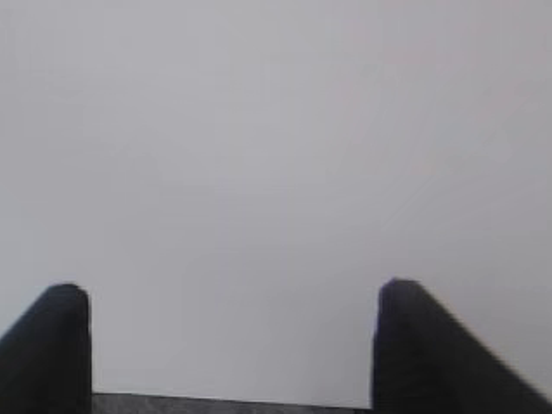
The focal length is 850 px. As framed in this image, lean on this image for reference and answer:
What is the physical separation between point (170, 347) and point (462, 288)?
0.114 meters

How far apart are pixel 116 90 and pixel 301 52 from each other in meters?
0.076

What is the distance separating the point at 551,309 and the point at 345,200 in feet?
0.274

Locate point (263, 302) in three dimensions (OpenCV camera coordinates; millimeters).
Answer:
(-5, 36, 335)

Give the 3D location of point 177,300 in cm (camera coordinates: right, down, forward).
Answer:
(-3.9, 3.6, 33.7)

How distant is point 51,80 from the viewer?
1.110 ft

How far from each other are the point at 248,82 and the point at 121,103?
0.052 m

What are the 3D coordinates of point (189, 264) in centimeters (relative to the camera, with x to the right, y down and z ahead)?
(-3.4, 2.2, 33.6)

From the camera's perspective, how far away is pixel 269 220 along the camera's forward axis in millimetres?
334

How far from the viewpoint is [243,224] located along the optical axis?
1.098ft

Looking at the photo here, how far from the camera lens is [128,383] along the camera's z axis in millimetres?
339

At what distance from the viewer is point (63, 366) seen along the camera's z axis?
0.328ft

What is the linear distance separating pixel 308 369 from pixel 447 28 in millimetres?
140

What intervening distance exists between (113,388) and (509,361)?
0.493ft

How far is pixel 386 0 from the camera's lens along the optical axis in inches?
12.92

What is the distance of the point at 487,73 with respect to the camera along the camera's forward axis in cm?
32.7

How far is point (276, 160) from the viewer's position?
0.333 meters

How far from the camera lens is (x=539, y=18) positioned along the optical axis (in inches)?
12.78
